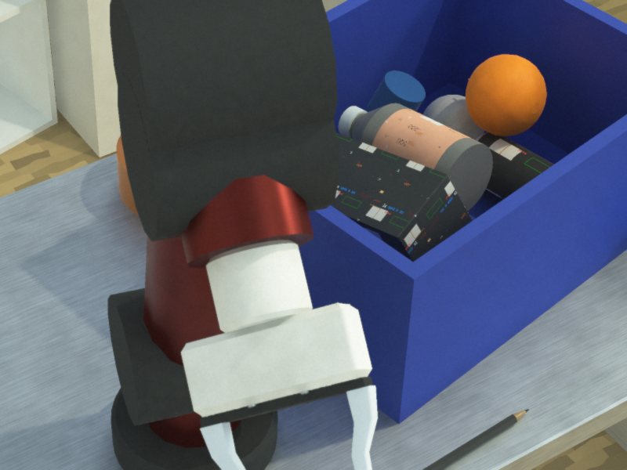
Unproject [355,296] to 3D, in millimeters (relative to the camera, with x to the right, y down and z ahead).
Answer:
(34, 50, 1293)

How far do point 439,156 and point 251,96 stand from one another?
495 mm

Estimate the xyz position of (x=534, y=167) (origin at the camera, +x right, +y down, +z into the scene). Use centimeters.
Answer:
(20.8, -6.4, 149.4)

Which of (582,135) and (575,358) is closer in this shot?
(575,358)

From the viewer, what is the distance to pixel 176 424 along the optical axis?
125.0 centimetres

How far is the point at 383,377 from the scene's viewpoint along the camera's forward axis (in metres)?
1.320

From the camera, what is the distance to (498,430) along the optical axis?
132.6cm

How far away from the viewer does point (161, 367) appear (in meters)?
1.186

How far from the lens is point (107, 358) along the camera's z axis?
1.381m

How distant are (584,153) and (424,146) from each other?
0.465ft

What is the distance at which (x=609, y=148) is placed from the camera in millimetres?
1359

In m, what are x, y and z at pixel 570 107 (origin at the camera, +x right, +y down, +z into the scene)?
(0.255, -0.126, 1.571)

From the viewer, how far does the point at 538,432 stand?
1335mm

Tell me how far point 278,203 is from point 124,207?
24.01 inches

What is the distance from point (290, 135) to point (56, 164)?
6.818 ft

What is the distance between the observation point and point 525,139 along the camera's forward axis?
63.72 inches

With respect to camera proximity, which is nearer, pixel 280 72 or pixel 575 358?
pixel 280 72

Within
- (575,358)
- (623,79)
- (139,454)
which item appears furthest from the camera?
(623,79)

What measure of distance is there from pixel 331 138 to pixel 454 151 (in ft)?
1.481

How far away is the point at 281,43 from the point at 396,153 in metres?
0.509

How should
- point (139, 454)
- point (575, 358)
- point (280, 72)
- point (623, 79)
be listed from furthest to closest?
1. point (623, 79)
2. point (575, 358)
3. point (139, 454)
4. point (280, 72)

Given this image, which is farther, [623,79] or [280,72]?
[623,79]

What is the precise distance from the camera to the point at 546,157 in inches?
62.92
